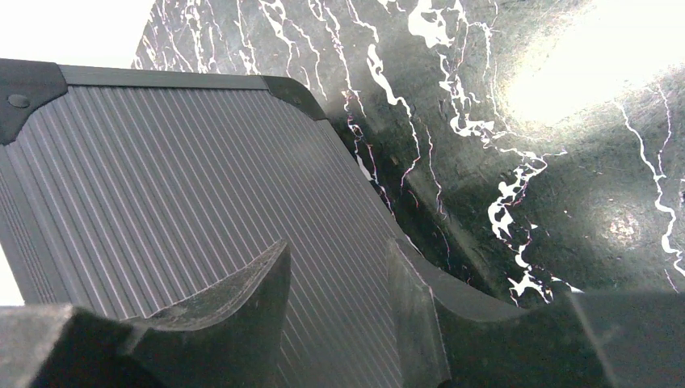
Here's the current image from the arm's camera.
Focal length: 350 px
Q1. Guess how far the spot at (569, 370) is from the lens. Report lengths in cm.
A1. 3.6 cm

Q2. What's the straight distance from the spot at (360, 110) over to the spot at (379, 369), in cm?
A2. 20.9 cm

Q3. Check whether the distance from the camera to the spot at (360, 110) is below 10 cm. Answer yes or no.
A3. no

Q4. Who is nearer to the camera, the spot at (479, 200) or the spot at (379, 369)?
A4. the spot at (379, 369)

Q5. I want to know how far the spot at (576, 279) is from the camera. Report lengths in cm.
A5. 22.8 cm

